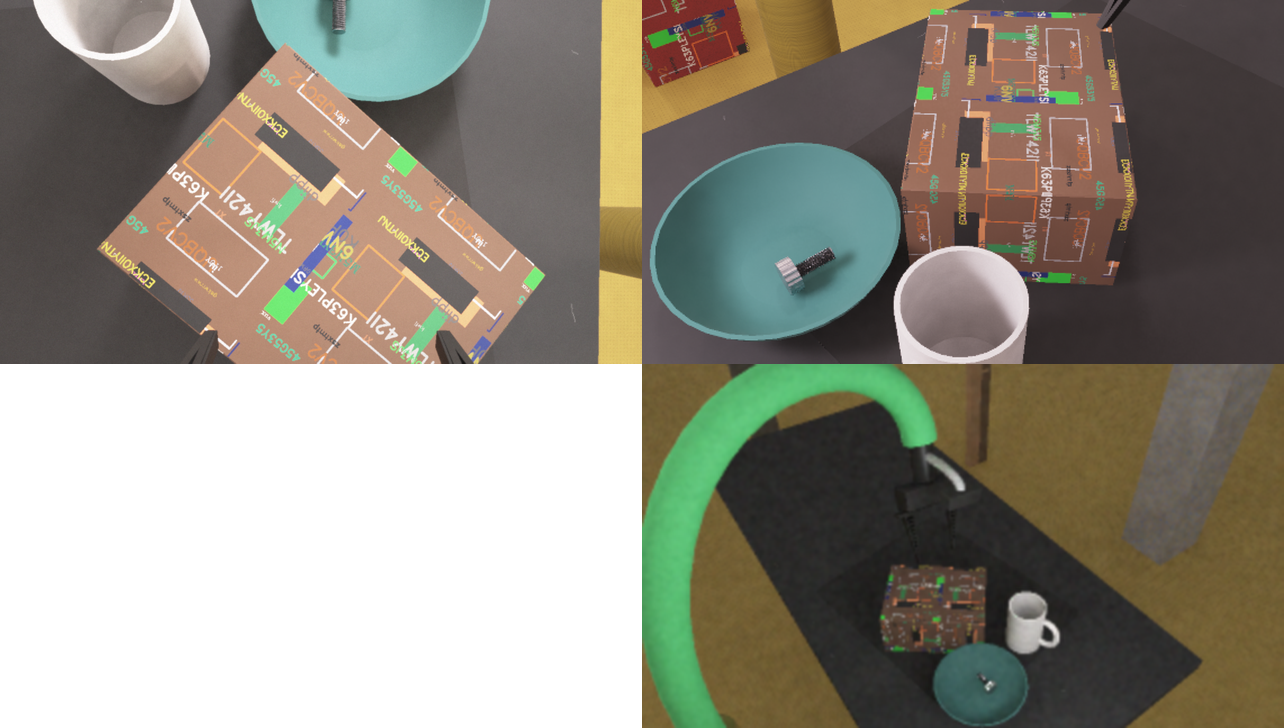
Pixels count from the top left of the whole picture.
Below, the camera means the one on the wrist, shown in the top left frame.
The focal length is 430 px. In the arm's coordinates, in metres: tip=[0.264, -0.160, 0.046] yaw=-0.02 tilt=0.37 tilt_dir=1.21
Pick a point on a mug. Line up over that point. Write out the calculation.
Mug: pixel (129, 28)
Spot straight below the gripper: (306, 288)
Error right in the image ≈ -0.116 m
Error up in the image ≈ 0.162 m
Image right, in the arm's axes = (cos(yaw), sin(yaw)) = (cos(-0.02), sin(-0.02)) = (1.000, -0.020)
Image up, in the arm's axes = (-sin(yaw), cos(yaw)) = (0.020, 1.000)
Move = error right × image right + error up × image up = -0.116 × (1.000, -0.020) + 0.162 × (0.020, 1.000) = (-0.113, 0.164) m
Target = tip + move = (0.264, -0.160) + (-0.113, 0.164) = (0.151, 0.004) m
Distance to move = √((-0.113)² + 0.164²) = 0.199 m
Lined up already (within 0.02 m)? 0.199 ≥ 0.02, so no
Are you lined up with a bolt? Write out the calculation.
Bolt: pixel (339, 17)
Spot straight below the gripper: (306, 288)
Error right in the image ≈ 0.029 m
Error up in the image ≈ 0.172 m
Image right, in the arm's axes = (cos(yaw), sin(yaw)) = (cos(-0.02), sin(-0.02)) = (1.000, -0.020)
Image up, in the arm's axes = (-sin(yaw), cos(yaw)) = (0.020, 1.000)
Move = error right × image right + error up × image up = 0.029 × (1.000, -0.020) + 0.172 × (0.020, 1.000) = (0.032, 0.171) m
Target = tip + move = (0.264, -0.160) + (0.032, 0.171) = (0.296, 0.011) m
Distance to move = √(0.032² + 0.171²) = 0.174 m
Lined up (within 0.02 m)? 0.174 ≥ 0.02, so no
